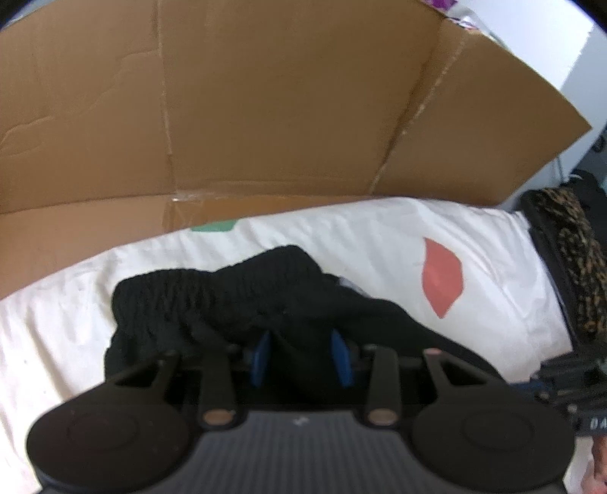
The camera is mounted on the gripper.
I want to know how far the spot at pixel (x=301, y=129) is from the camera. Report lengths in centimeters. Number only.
21.1
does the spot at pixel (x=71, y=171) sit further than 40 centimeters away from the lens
nope
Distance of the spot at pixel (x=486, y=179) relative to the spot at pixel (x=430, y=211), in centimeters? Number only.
8.5
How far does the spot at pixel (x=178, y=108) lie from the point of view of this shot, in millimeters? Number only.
183
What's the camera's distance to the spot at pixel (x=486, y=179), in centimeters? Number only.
25.2
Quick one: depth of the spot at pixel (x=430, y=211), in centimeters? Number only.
25.8
